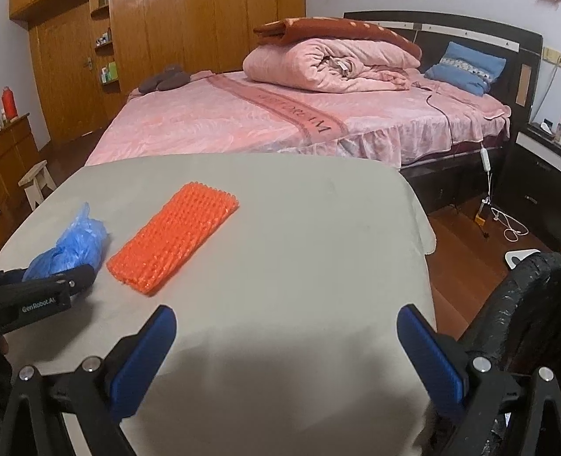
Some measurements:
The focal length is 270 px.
* **the spot at x=504, y=312 compared to the spot at x=115, y=252, nearer:** spot at x=504, y=312
* **the spot at x=113, y=225 depth estimate (centimeters):** 26.2
* **viewer distance to the spot at x=403, y=110 (centimeters):** 80.0
